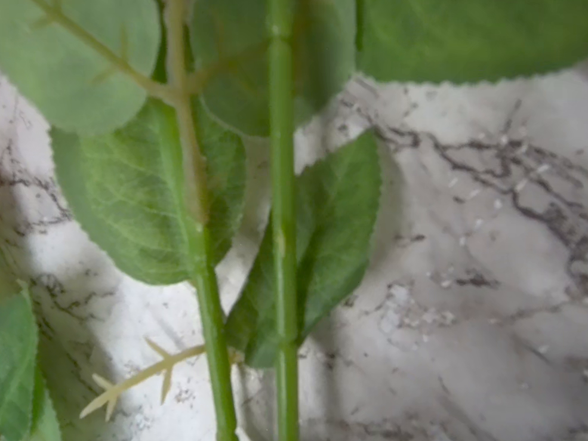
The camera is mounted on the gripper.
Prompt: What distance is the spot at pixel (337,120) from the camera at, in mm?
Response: Approximately 92mm.

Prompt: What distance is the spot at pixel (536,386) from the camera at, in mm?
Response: Approximately 82mm.

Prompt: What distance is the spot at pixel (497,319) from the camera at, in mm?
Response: Approximately 84mm.

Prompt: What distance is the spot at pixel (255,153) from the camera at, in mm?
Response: Approximately 94mm.

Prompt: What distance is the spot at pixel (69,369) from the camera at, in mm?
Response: Approximately 114mm.

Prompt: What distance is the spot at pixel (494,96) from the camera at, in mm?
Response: Approximately 84mm.

